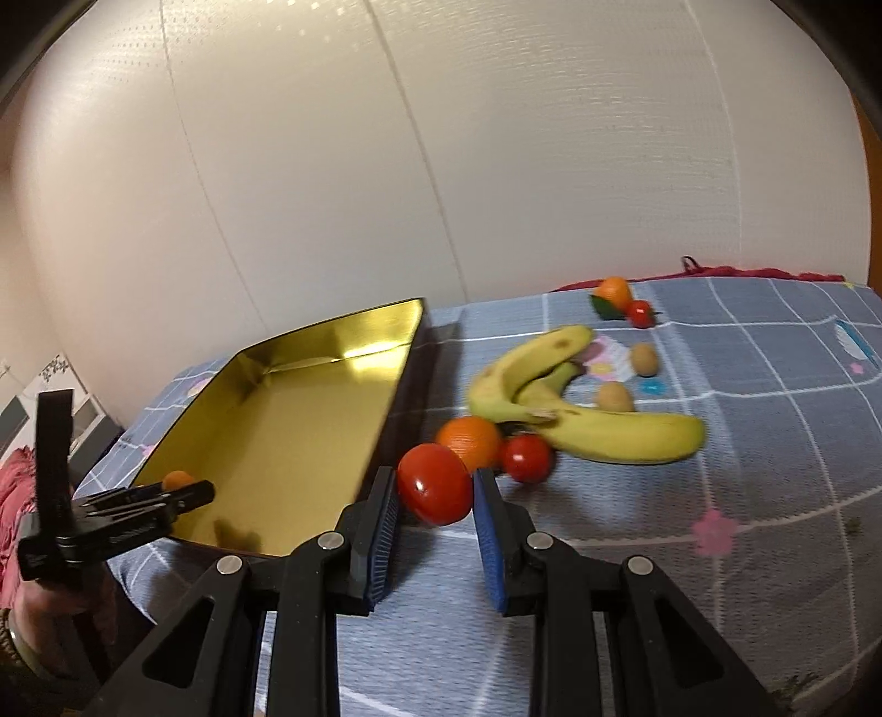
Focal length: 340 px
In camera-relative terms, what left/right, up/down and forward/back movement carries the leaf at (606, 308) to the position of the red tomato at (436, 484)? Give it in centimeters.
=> Left by 16.7 cm, down by 10.8 cm and back by 18.0 cm.
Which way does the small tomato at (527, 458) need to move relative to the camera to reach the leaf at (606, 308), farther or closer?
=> Farther.
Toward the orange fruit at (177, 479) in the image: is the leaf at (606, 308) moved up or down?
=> Down.
